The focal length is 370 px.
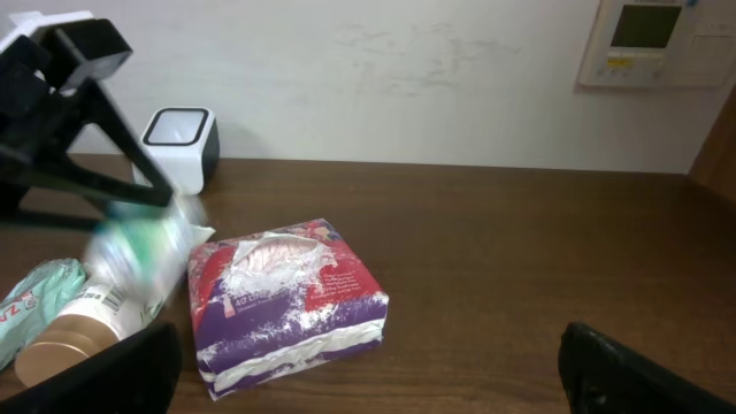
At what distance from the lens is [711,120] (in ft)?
2.000

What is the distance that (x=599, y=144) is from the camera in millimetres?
627

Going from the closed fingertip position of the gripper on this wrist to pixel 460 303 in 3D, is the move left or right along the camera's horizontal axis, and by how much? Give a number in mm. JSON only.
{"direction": "right", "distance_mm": 90}

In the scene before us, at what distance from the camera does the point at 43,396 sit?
0.061 metres

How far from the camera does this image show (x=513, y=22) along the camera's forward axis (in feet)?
1.747

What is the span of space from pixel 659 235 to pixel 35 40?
0.634 meters

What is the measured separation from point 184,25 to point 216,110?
0.125 m

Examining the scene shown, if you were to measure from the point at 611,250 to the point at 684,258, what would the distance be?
8.3 centimetres

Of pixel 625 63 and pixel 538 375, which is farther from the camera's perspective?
pixel 625 63

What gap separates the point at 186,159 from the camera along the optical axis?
48.5cm

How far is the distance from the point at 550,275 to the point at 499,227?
0.313 ft

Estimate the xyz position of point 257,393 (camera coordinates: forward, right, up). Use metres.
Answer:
(0.261, -0.076, -0.133)

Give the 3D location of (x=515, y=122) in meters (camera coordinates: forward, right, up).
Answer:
(0.607, 0.247, 0.136)

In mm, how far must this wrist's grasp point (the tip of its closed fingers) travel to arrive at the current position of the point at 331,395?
196

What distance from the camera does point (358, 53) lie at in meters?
0.551

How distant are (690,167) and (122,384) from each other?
0.858m

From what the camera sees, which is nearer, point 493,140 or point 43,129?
point 43,129

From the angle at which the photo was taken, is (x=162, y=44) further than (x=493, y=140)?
No

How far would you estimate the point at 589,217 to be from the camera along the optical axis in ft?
1.650

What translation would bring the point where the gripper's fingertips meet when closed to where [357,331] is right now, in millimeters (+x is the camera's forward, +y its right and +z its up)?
(179, -5, -58)

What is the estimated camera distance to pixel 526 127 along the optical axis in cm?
61.0

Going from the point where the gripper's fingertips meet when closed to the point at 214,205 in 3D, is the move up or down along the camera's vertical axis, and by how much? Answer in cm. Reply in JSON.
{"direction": "up", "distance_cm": 3.5}

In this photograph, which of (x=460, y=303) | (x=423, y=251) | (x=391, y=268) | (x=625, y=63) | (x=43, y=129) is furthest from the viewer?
(x=625, y=63)

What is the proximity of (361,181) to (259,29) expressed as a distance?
0.867 feet

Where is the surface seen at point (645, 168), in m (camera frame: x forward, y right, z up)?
(0.651, 0.495, 0.065)

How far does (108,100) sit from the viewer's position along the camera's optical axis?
22.2 centimetres

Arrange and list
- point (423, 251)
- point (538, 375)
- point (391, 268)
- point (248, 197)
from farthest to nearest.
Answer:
point (248, 197) > point (423, 251) > point (391, 268) > point (538, 375)
